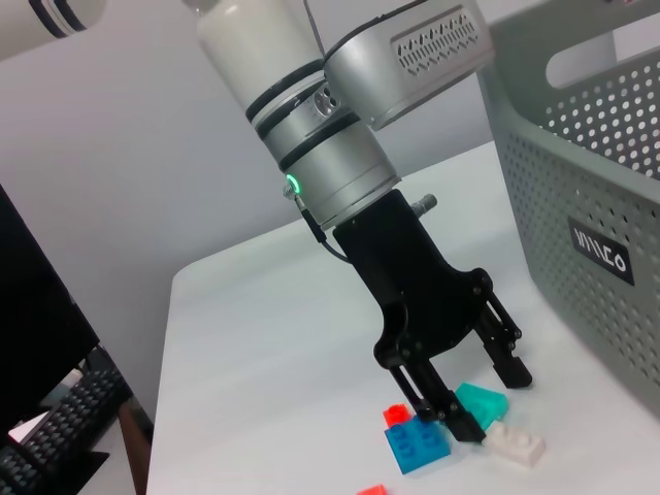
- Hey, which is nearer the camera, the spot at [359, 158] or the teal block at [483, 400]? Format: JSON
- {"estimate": "spot at [359, 158]"}
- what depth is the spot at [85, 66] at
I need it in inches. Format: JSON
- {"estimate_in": 27.3}
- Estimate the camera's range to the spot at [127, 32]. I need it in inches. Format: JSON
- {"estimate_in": 27.1}
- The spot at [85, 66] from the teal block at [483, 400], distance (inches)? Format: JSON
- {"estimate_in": 22.0}
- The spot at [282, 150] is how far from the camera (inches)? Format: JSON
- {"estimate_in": 13.5}
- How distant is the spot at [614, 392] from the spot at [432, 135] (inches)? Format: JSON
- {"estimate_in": 20.3}
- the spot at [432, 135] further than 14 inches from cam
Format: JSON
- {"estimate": true}
